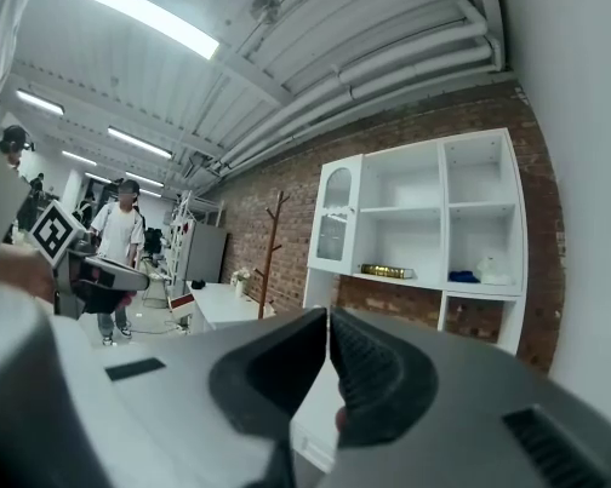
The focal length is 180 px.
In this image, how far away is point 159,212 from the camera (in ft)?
17.88

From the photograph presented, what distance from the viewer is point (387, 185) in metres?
1.01

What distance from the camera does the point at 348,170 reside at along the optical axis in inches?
37.14

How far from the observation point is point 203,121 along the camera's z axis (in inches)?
87.93

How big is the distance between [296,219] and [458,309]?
1.42m

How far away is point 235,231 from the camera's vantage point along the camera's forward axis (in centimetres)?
265.4

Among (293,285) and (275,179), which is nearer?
(293,285)

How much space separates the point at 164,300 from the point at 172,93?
3292 mm

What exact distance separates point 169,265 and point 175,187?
278.0 centimetres

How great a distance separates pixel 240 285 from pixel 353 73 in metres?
2.18

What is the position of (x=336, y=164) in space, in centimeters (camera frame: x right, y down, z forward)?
(18.2, -47.9, 101.3)

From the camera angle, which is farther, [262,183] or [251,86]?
[262,183]

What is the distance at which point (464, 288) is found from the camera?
51.5cm

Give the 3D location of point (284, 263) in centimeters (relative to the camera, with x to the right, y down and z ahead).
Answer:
(-20.1, 18.5, 174.7)

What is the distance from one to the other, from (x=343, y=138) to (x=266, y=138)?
3.213ft

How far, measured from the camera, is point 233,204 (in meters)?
2.95

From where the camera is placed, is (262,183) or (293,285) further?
(262,183)

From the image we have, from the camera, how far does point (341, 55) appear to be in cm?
99.8

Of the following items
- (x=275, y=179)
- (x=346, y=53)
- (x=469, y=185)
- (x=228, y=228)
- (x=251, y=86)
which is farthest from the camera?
(x=228, y=228)

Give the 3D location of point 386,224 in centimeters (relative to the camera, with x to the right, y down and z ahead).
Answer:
(46.9, -10.6, 99.5)

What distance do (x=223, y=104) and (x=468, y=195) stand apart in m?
2.67

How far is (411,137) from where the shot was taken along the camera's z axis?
3.243ft

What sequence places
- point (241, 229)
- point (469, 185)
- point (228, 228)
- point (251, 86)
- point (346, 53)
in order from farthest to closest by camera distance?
point (228, 228)
point (241, 229)
point (251, 86)
point (346, 53)
point (469, 185)
